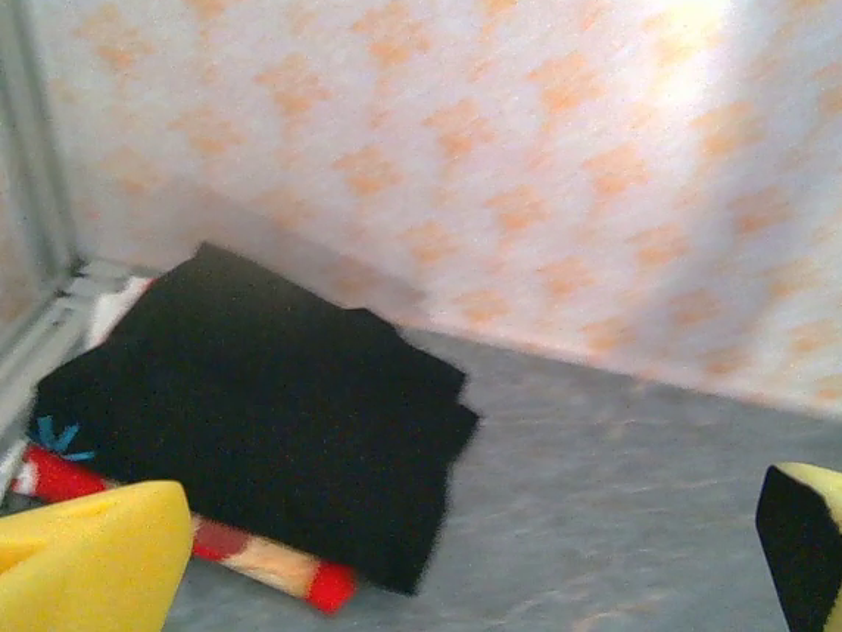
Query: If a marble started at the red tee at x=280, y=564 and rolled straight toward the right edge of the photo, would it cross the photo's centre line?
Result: yes
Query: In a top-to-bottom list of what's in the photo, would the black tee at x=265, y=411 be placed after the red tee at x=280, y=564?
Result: no
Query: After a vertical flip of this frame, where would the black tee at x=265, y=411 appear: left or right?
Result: left
